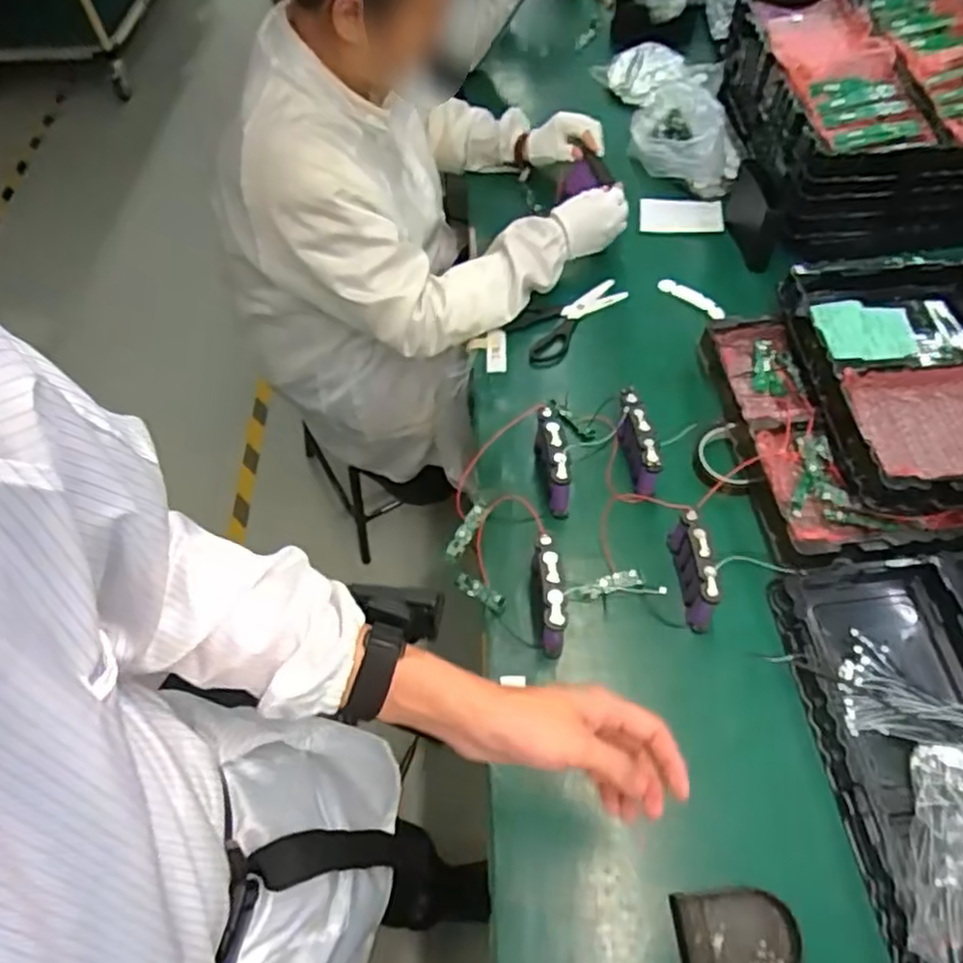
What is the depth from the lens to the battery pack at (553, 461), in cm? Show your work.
Edge pixels: (542, 406), (563, 518)
Actual size parallel to the image plane ≈ 13.6 cm
Size in the image = √((563 - 542)² + (518 - 406)²) = 114 px
Focal length ≈ 710 px
Depth = focal length · actual size / size in the image = 710 · 13.6 / 114 = 84.7 cm
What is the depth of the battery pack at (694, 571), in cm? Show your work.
Edge pixels: (681, 515), (709, 629)
Actual size parallel to the image plane ≈ 12.9 cm
Size in the image = √((709 - 681)² + (629 - 515)²) = 117 px
Depth = focal length · actual size / size in the image = 710 · 12.9 / 117 = 78.3 cm
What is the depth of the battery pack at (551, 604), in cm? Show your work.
Edge pixels: (545, 533), (553, 660)
Actual size parallel to the image plane ≈ 13.8 cm
Size in the image = √((553 - 545)² + (660 - 533)²) = 127 px
Depth = focal length · actual size / size in the image = 710 · 13.8 / 127 = 77.1 cm
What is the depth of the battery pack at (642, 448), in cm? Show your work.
Edge pixels: (623, 389), (652, 496)
Actual size parallel to the image plane ≈ 13.5 cm
Size in the image = √((652 - 623)² + (496 - 389)²) = 111 px
Depth = focal length · actual size / size in the image = 710 · 13.5 / 111 = 86.4 cm
